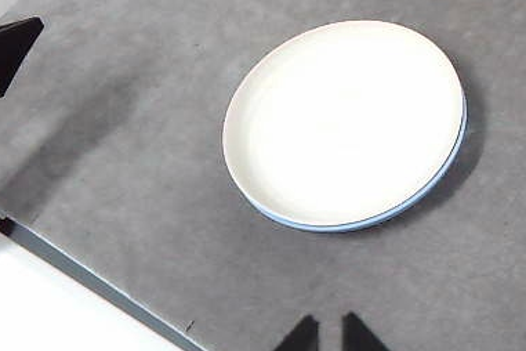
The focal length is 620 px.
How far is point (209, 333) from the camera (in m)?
0.47
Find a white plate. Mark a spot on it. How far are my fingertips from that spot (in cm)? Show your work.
Where the fingertips would meet: pixel (332, 335), depth: about 12.3 cm
White plate: pixel (345, 125), depth: about 52.8 cm
Ahead = object depth - fingertip depth = 52.8 - 12.3 = 40.5 cm
Right of the fingertips: about 1.5 cm
Down from the fingertips: about -8.1 cm
Distance = sqrt(ahead^2 + right^2 + down^2) = sqrt(40.5^2 + 1.5^2 + (-8.1)^2) = 41.3 cm
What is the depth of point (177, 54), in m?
0.67
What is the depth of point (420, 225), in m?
0.47
